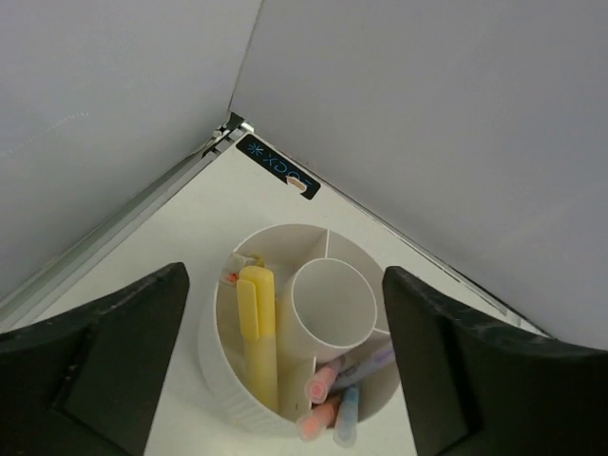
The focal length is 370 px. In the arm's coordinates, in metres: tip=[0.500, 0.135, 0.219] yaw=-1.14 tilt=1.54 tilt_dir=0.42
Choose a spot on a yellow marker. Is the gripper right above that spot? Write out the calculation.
Yellow marker: pixel (256, 280)
Where the gripper would land: (216, 356)
Error right in the image ≈ 0.010 m
Error up in the image ≈ 0.036 m
Image right, in the arm's axes = (cos(yaw), sin(yaw)) = (cos(-1.14), sin(-1.14)) = (0.418, -0.909)
Image up, in the arm's axes = (-sin(yaw), cos(yaw)) = (0.909, 0.418)
Move = error right × image right + error up × image up = 0.010 × (0.418, -0.909) + 0.036 × (0.909, 0.418) = (0.037, 0.006) m
Target = tip + move = (0.500, 0.135) + (0.037, 0.006) = (0.537, 0.141) m
Distance to move = √(0.037² + 0.006²) = 0.037 m
Lined up (within 0.02 m)? 0.037 ≥ 0.02, so no
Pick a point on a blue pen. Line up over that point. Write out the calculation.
Blue pen: pixel (345, 429)
Where the gripper would land: (216, 356)
Error right in the image ≈ 0.075 m
Error up in the image ≈ -0.039 m
Image right, in the arm's axes = (cos(yaw), sin(yaw)) = (cos(-1.14), sin(-1.14)) = (0.418, -0.909)
Image up, in the arm's axes = (-sin(yaw), cos(yaw)) = (0.909, 0.418)
Move = error right × image right + error up × image up = 0.075 × (0.418, -0.909) + (-0.039) × (0.909, 0.418) = (-0.004, -0.084) m
Target = tip + move = (0.500, 0.135) + (-0.004, -0.084) = (0.496, 0.051) m
Distance to move = √((-0.004)² + (-0.084)²) = 0.084 m
Lined up before the move (within 0.02 m)? 0.084 ≥ 0.02, so no
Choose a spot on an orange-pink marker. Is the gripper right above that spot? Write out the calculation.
Orange-pink marker: pixel (317, 387)
Where the gripper would land: (216, 356)
Error right in the image ≈ 0.052 m
Error up in the image ≈ -0.019 m
Image right, in the arm's axes = (cos(yaw), sin(yaw)) = (cos(-1.14), sin(-1.14)) = (0.418, -0.909)
Image up, in the arm's axes = (-sin(yaw), cos(yaw)) = (0.909, 0.418)
Move = error right × image right + error up × image up = 0.052 × (0.418, -0.909) + (-0.019) × (0.909, 0.418) = (0.004, -0.055) m
Target = tip + move = (0.500, 0.135) + (0.004, -0.055) = (0.504, 0.080) m
Distance to move = √(0.004² + (-0.055)²) = 0.055 m
Lined up (within 0.02 m)? 0.055 ≥ 0.02, so no
